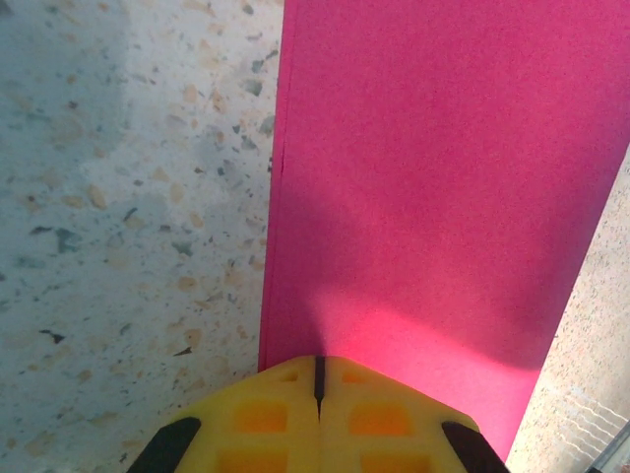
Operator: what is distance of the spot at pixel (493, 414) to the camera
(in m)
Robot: 0.170 metres.
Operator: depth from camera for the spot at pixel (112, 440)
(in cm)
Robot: 6.8 centimetres.
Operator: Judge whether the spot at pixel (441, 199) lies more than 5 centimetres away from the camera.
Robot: Yes.
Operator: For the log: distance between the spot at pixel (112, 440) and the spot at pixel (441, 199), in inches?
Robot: 3.6 inches.
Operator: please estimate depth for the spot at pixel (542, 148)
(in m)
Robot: 0.122 metres.
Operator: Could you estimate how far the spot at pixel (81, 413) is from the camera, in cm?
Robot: 6.3 centimetres.
